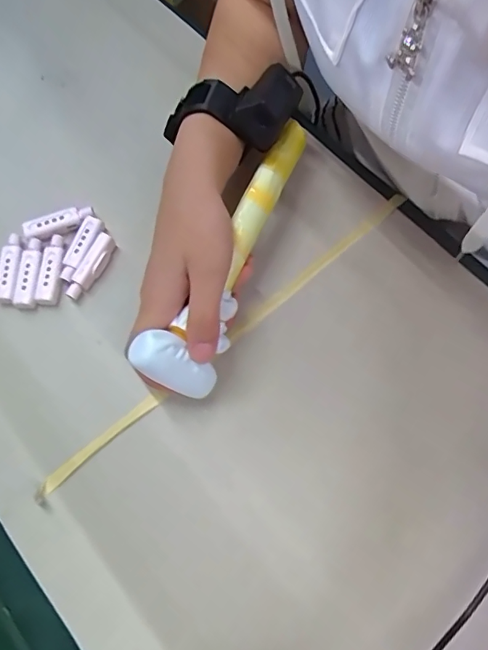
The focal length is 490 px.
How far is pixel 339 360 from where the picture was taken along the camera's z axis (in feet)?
1.23

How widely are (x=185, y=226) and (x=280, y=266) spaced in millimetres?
97

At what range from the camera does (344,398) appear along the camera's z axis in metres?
0.37

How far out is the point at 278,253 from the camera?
38.3cm

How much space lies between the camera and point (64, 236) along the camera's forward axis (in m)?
0.39

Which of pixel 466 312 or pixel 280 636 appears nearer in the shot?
pixel 280 636

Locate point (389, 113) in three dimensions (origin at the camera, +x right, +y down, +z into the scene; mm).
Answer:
(82, -119, 274)

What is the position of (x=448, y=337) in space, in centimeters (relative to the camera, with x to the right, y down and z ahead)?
(15.4, 0.9, 36.7)

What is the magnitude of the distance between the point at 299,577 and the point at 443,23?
0.32 m

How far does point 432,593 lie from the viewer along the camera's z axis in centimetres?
30.0

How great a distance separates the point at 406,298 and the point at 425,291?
0.62 inches

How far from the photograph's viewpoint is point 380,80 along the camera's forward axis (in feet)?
0.87

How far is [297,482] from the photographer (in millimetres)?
347

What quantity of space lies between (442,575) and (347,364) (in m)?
0.15

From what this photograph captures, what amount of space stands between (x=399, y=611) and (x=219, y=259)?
244 millimetres

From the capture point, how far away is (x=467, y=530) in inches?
12.38

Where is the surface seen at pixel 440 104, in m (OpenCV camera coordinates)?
(0.099, -0.111, 0.245)

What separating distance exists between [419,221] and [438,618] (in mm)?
279

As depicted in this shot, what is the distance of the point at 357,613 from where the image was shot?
30.2 centimetres

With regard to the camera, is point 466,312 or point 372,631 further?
point 466,312
